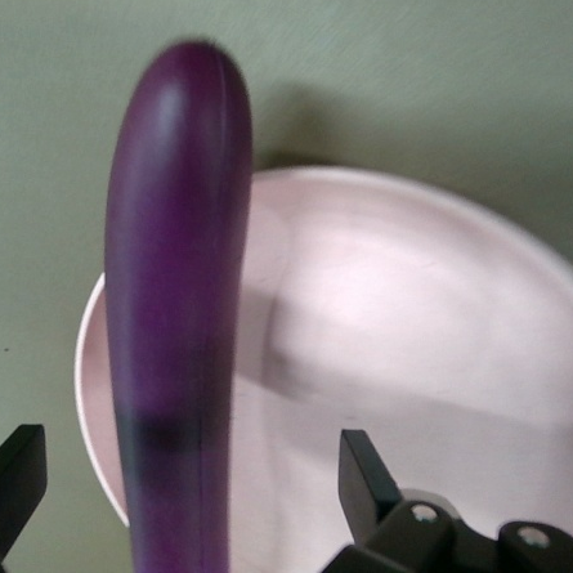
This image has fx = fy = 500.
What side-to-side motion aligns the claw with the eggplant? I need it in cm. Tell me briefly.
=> Approximately 0.2 centimeters to the left.
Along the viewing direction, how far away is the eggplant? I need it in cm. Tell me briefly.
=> It's 12.9 centimeters away.
